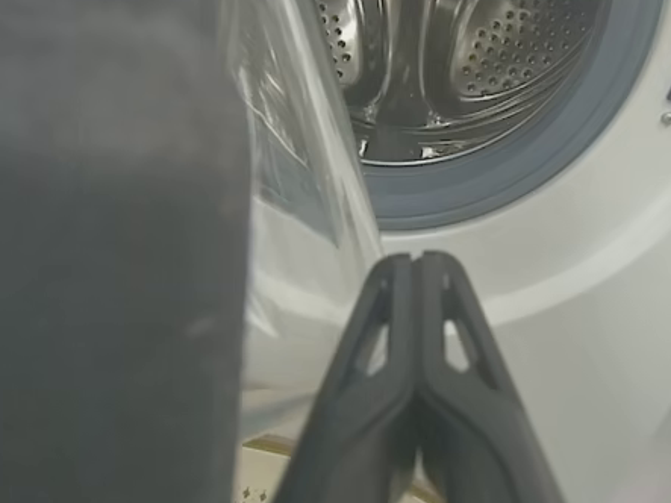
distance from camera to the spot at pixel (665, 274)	17.8 inches
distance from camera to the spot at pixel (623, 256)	17.8 inches
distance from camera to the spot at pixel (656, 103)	16.0 inches
